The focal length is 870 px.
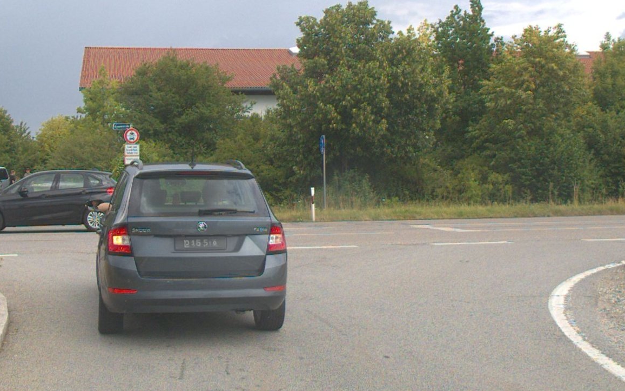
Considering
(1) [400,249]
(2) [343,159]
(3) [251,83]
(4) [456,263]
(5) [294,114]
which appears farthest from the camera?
(3) [251,83]

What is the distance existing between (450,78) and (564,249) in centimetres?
2975

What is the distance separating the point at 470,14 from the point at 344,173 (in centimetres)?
1497

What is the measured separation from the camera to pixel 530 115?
1490 inches

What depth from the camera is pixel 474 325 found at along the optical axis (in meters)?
8.32

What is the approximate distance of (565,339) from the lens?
7.81 metres

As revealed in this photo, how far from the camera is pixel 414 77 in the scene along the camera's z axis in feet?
116

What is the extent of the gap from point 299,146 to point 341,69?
140 inches

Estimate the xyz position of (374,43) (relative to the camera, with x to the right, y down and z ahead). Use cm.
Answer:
(262, -621, 3751)

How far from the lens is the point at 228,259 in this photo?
276 inches

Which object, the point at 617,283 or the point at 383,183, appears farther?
the point at 383,183

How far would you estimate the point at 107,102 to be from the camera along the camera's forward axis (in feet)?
149

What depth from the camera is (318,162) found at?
36648 millimetres

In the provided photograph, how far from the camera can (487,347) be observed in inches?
291

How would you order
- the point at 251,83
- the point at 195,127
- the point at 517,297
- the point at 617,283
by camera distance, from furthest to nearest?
the point at 251,83
the point at 195,127
the point at 617,283
the point at 517,297

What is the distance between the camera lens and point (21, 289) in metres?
10.2

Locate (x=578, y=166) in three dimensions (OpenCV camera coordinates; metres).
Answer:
(10.89, -1.15, 36.70)

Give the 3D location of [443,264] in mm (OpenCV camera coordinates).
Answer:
(1885, 942, 12840)

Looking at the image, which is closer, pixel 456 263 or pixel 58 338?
pixel 58 338

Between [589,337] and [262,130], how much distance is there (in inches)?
1346

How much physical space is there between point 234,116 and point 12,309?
35537 millimetres

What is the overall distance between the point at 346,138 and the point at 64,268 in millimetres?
23812
